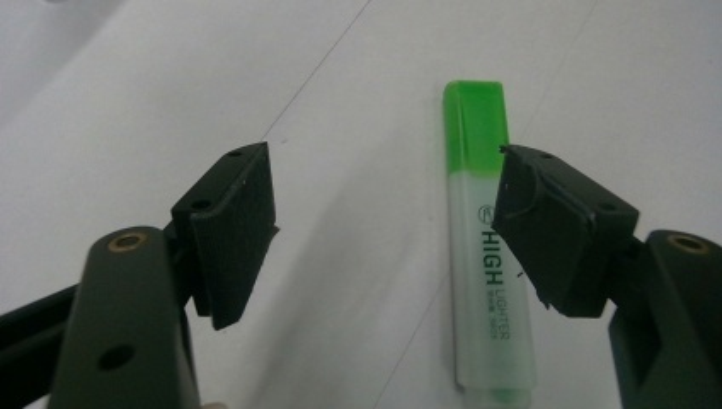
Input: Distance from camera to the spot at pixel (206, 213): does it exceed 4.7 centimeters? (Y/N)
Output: Y
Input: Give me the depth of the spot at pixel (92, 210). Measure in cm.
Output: 14.6 centimeters
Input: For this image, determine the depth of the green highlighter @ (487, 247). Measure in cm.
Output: 13.1 centimeters
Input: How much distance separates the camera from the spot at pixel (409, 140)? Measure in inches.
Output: 6.1 inches
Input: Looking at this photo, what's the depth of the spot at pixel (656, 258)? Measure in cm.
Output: 6.8 centimeters
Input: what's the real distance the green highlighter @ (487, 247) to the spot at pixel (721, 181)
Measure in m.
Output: 0.114 meters
